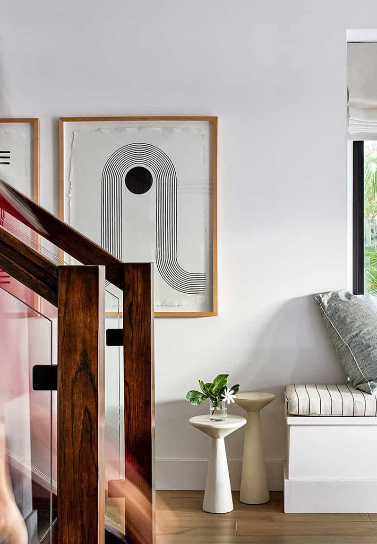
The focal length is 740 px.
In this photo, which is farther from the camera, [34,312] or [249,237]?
[249,237]

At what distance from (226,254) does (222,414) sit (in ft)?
2.67

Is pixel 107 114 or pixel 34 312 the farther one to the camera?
pixel 107 114

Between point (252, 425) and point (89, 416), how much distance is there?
7.27 ft

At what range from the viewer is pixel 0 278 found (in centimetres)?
145

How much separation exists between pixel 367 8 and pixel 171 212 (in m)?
1.41

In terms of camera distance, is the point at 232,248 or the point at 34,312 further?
the point at 232,248

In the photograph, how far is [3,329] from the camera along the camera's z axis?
1.49 meters

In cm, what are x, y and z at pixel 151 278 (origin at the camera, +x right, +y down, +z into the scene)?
(-11, 2, 218)

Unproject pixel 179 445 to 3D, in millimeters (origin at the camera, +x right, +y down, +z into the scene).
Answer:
(-44, 881, 3750)

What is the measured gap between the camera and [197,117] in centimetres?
371

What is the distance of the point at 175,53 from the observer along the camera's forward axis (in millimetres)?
3742

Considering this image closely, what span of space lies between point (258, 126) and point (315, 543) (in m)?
1.99

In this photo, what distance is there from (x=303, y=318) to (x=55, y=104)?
1.65 metres

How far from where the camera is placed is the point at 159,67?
375 cm

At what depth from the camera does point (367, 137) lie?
3884 millimetres

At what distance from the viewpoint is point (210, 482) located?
332cm

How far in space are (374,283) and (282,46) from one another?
1.34m

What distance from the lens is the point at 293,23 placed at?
371cm

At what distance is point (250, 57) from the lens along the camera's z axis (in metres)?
3.72

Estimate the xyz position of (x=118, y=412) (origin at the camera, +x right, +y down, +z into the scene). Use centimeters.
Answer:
(-21, 41, 219)
